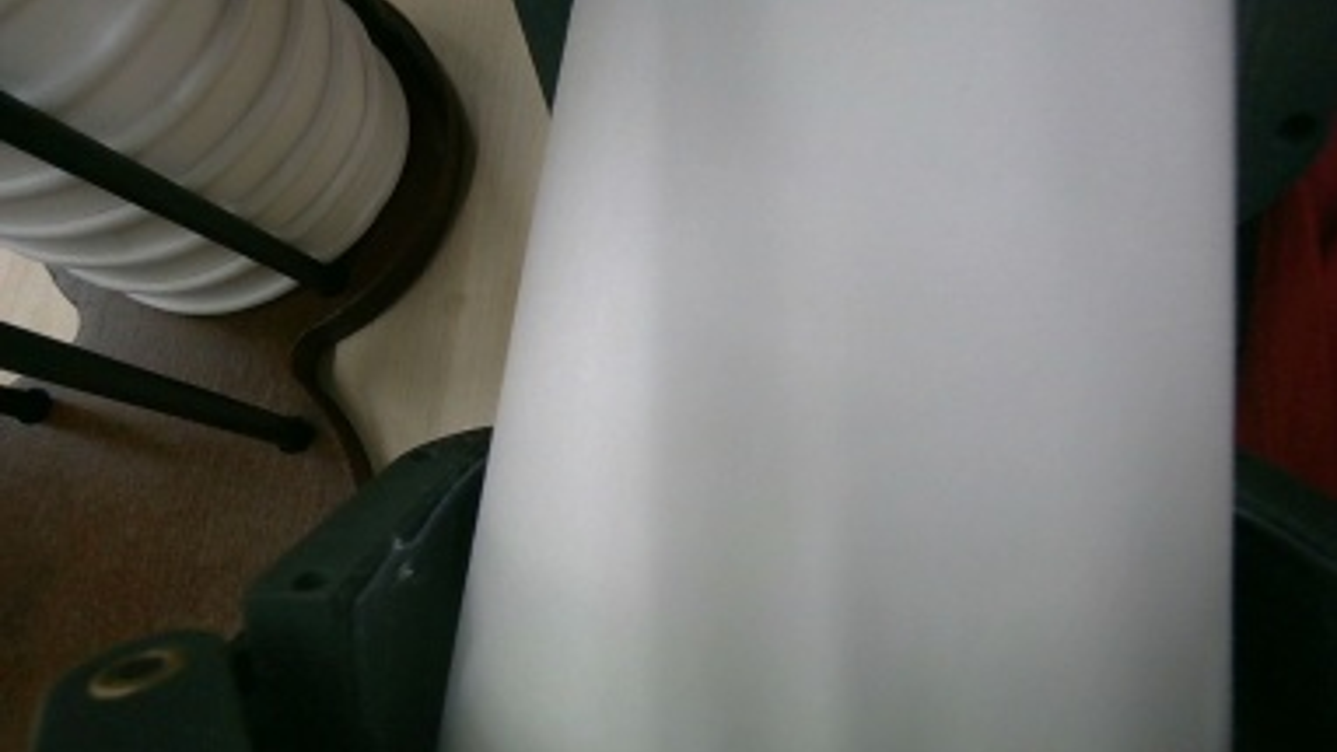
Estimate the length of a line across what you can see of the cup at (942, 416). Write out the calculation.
True span ≈ 5.8 cm
Edges: (498, 416), (1230, 416)
Span in pixels = 1230 − 498 = 732 px
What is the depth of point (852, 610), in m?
0.05
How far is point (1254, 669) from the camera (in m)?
0.07
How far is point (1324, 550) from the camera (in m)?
0.06
